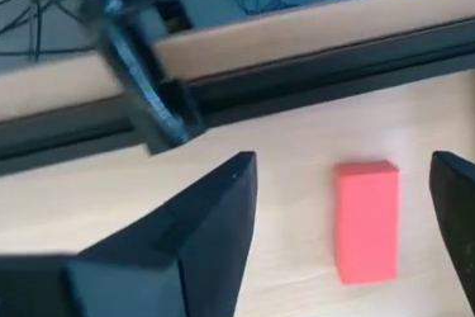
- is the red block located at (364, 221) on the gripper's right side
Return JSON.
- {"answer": true}
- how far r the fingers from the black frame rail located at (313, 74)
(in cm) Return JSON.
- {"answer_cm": 6.9}
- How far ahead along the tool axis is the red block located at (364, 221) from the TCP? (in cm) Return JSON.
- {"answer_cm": 6.8}
